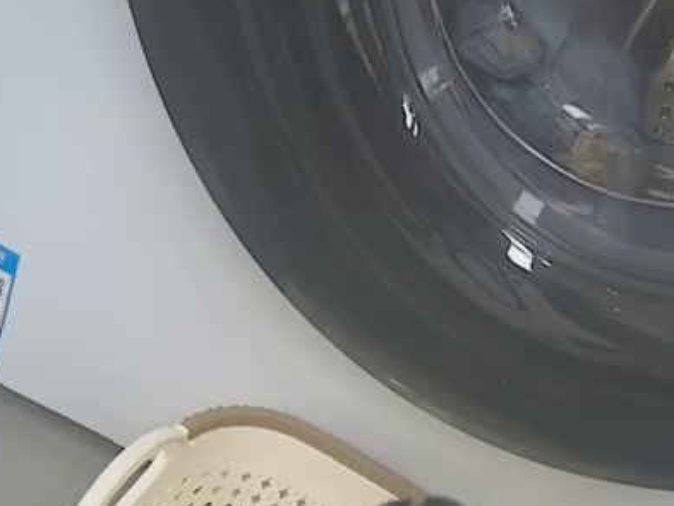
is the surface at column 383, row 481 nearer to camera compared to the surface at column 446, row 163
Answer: No.
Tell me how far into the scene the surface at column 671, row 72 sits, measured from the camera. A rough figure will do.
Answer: Somewhere near 366 mm.
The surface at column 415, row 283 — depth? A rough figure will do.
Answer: 387 mm from the camera.
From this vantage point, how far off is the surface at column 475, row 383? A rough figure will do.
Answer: Estimated at 404 mm.
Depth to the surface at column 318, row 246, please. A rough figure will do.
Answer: The surface at column 318, row 246 sits about 389 mm away.
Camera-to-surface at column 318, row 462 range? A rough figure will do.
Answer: Around 496 mm.
